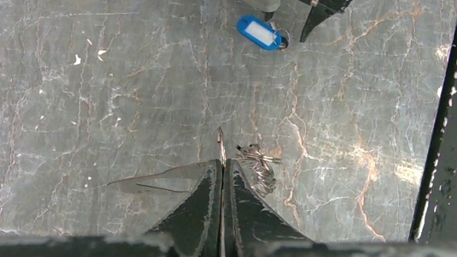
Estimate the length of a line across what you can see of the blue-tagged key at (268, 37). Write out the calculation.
Actual size ~ 5.2 cm
Edge pixels: (240, 19), (284, 48)
Size in the image = sqrt((284 - 240)**2 + (48 - 19)**2) = 53 px
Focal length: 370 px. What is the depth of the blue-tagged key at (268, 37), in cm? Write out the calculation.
Depth = focal length * actual size / size in the image = 370 * 5.2 / 53 = 36.3 cm
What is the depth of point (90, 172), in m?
0.342
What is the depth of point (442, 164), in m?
0.341
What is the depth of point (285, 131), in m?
0.350
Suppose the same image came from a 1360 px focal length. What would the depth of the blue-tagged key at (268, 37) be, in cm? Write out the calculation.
Depth = focal length * actual size / size in the image = 1360 * 5.2 / 53 = 133.4 cm
